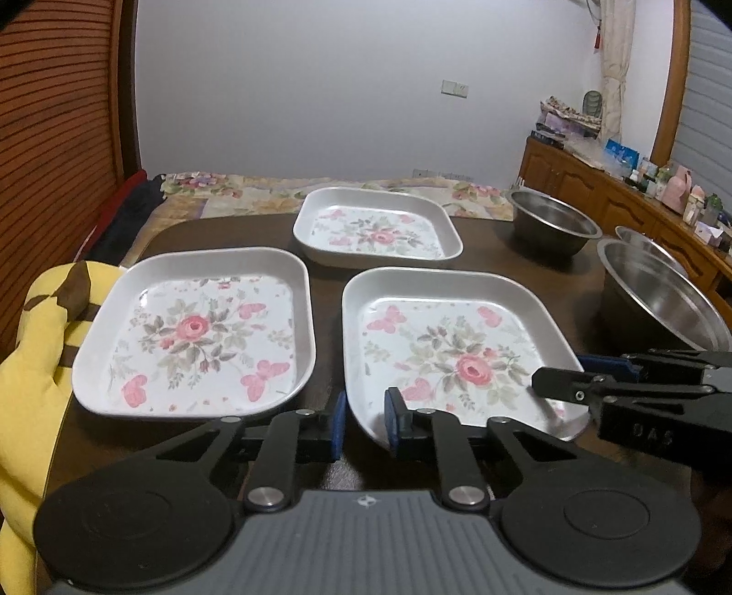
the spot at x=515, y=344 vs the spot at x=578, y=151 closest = The spot at x=515, y=344
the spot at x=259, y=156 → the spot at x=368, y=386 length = 1.94 meters
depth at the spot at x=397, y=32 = 1.38 meters
